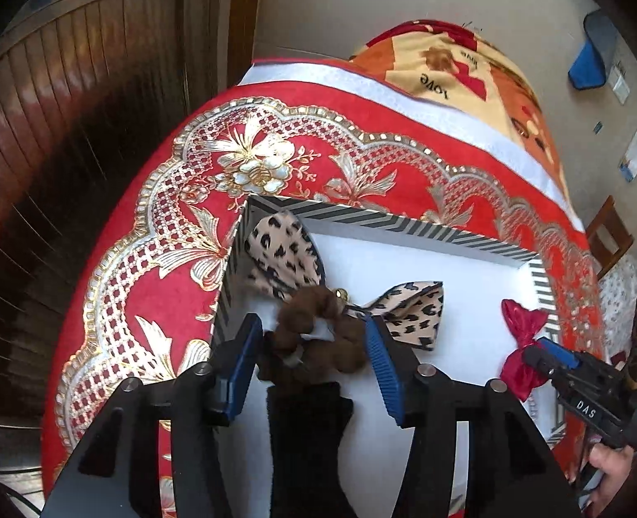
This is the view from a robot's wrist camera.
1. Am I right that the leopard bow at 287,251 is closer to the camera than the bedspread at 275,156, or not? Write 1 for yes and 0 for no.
1
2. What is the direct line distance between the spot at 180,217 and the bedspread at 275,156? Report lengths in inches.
My estimate is 4.3 inches.
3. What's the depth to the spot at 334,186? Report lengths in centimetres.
Depth: 23.9 centimetres.
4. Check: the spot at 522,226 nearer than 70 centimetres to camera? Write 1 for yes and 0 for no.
1
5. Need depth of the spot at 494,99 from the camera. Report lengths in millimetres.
That's 295 millimetres.
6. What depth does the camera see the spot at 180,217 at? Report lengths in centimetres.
19.0 centimetres from the camera.
